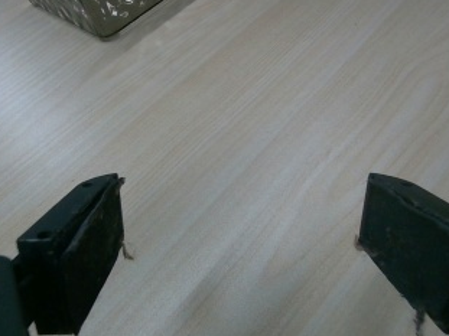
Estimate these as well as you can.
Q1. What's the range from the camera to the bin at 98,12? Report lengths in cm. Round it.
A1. 23 centimeters

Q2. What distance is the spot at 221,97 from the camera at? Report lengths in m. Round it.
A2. 0.19 meters

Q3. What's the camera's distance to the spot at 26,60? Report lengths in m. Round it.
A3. 0.26 meters

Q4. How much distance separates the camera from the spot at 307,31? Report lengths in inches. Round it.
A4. 9 inches

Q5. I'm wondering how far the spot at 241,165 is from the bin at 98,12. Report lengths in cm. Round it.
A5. 17 centimeters

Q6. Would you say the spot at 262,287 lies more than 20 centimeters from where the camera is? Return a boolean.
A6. False

